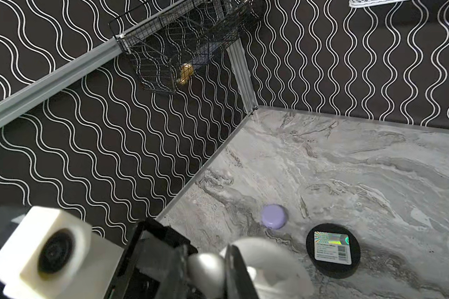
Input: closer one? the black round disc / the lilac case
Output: The black round disc.
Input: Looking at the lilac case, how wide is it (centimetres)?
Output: Roughly 5.5 centimetres.
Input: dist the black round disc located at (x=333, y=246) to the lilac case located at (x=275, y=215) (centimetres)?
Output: Roughly 11.7 centimetres.
